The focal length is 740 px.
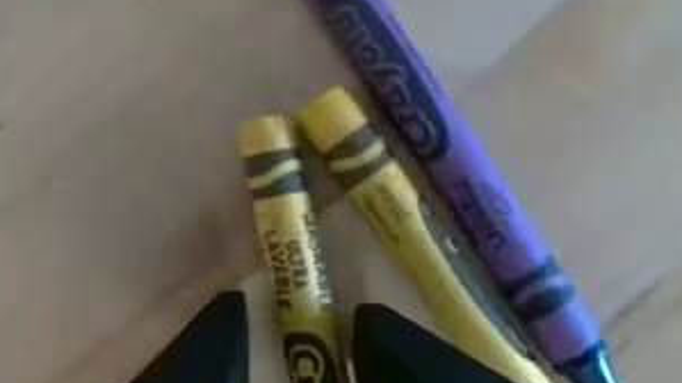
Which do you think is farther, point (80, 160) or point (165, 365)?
point (80, 160)

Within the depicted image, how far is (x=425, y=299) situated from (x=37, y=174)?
0.197ft

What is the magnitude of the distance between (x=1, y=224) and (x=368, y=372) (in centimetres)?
5.9

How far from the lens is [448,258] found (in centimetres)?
10.6

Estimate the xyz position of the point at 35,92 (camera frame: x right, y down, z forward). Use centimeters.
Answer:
(-4.6, -1.5, 10.7)

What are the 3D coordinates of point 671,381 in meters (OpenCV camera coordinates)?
(0.045, 0.027, 0.109)

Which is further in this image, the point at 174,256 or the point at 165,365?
the point at 174,256

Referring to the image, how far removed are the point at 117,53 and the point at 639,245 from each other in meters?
0.079

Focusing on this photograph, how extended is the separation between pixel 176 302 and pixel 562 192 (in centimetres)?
5.7

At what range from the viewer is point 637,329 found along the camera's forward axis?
0.109m

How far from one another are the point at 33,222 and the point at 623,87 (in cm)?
8.7

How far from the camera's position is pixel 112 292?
0.352ft

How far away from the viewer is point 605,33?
0.356 ft

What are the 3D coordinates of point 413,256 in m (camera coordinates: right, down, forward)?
(0.010, 0.009, 0.105)

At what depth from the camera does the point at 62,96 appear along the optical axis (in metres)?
0.107

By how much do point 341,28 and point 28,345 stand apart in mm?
66

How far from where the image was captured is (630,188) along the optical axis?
109mm

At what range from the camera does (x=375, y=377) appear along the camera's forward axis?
0.311 feet

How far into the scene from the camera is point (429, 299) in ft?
0.346

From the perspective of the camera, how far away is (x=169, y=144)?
107mm
